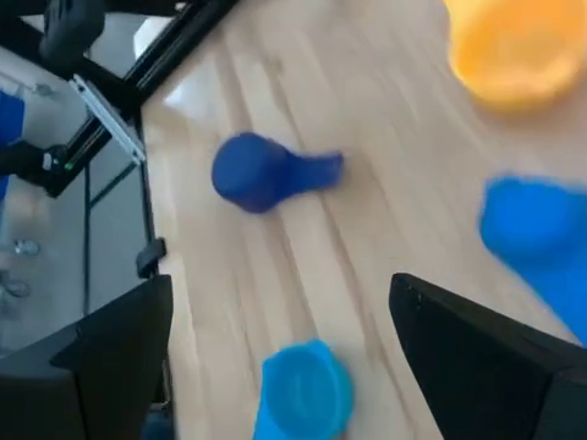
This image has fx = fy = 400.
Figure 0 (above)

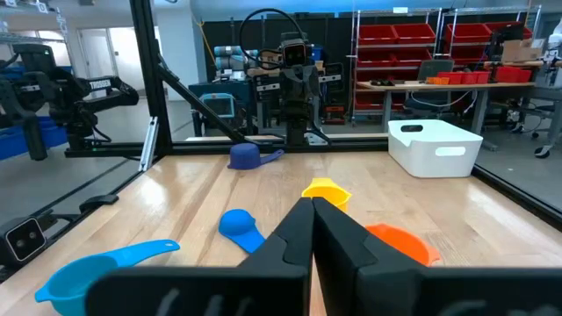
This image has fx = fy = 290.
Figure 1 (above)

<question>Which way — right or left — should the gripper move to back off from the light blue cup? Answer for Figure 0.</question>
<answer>left</answer>
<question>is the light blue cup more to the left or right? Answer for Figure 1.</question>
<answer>left</answer>
